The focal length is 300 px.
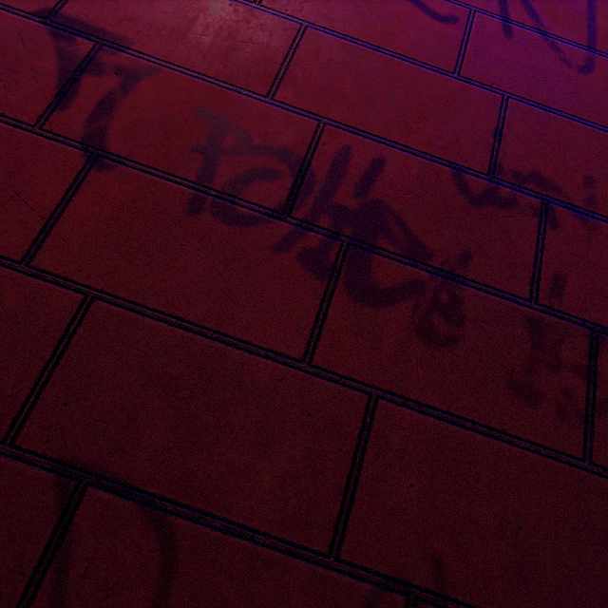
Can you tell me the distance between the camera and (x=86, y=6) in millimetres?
1332

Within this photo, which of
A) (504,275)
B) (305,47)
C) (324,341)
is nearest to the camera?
(324,341)

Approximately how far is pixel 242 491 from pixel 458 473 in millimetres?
680

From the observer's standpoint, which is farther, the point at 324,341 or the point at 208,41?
the point at 208,41

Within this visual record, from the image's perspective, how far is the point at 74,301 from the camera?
3.28 feet

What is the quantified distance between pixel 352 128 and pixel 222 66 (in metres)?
0.63

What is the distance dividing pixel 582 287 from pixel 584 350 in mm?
252

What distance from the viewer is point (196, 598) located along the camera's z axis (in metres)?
0.83

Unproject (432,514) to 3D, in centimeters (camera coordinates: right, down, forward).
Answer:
(40, 65, 94)

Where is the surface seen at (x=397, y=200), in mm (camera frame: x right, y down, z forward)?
(375, -414, 1220)

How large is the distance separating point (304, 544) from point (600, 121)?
2179 mm

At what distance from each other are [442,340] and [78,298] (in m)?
1.25

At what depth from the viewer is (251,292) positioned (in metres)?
1.07

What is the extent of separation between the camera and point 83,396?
36.6 inches

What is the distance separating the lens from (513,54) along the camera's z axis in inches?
59.2

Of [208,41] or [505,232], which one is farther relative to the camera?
[208,41]

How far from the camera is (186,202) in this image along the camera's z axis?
3.71ft

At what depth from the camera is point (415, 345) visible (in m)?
1.07

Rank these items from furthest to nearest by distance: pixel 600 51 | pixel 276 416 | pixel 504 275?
pixel 600 51
pixel 504 275
pixel 276 416

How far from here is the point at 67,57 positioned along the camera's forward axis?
125 centimetres

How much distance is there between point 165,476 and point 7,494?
0.42 m

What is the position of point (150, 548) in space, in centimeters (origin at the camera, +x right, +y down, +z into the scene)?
(-43, 68, 85)

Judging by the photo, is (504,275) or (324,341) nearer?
(324,341)
